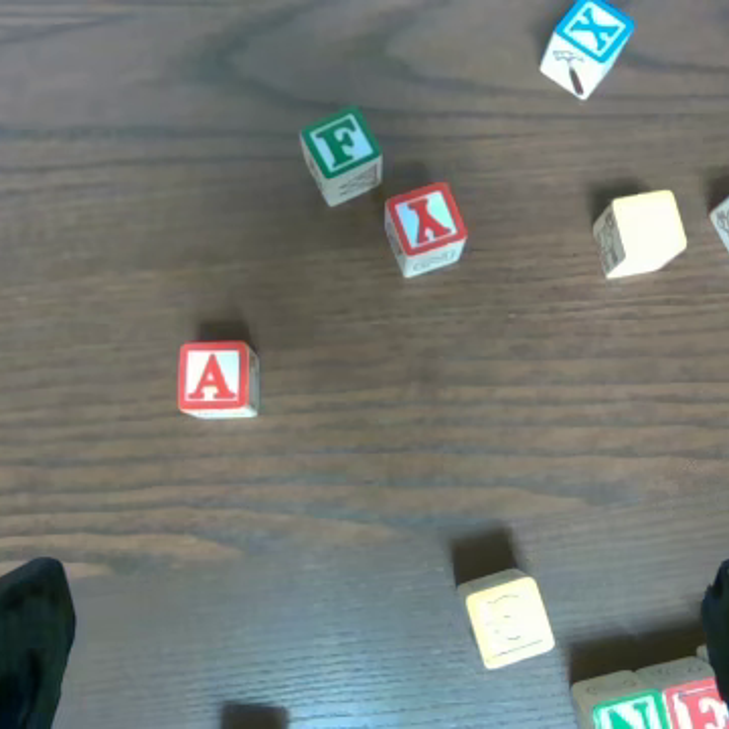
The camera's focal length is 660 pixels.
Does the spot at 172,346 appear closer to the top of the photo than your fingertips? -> Yes.
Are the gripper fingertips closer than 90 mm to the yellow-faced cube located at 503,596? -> no
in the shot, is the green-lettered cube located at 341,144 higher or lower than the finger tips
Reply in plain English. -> In the shot, the green-lettered cube located at 341,144 appears higher than the finger tips.
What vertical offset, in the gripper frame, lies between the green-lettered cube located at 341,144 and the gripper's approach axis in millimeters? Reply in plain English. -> In the end effector frame, the vertical misalignment between the approach axis and the green-lettered cube located at 341,144 is 29 mm up.
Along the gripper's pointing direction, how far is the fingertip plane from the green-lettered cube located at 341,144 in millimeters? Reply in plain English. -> The approach-axis offset between the TCP and the green-lettered cube located at 341,144 is 255 mm.
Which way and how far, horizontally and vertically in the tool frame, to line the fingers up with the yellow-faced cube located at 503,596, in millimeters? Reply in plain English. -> The sideways and vertical offset from the gripper's axis to the yellow-faced cube located at 503,596 is 50 mm right and 134 mm down.
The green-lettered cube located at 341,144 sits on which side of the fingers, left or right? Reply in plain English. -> Horizontally, the green-lettered cube located at 341,144 is offset from the gripper to the left.
